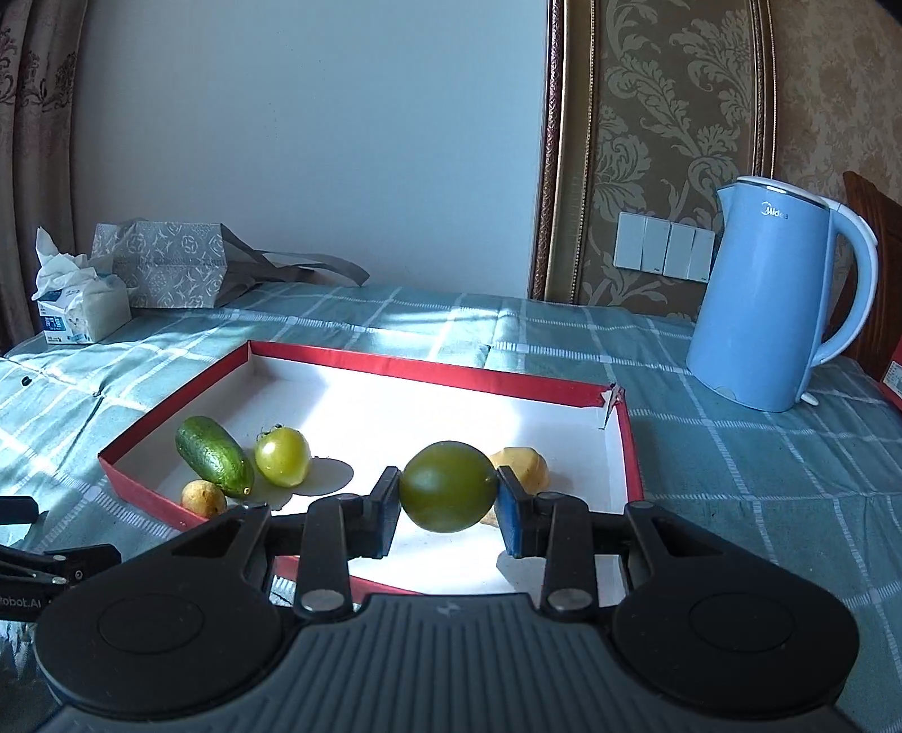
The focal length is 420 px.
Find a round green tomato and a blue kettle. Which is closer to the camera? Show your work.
Round green tomato: at (449, 484), depth ≈ 12.3 cm
Blue kettle: at (756, 347), depth ≈ 34.4 cm
Comparison: 12.3 < 34.4
Closer: round green tomato
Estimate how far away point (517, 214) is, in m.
0.646
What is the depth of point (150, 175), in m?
0.742
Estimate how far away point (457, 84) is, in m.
0.580
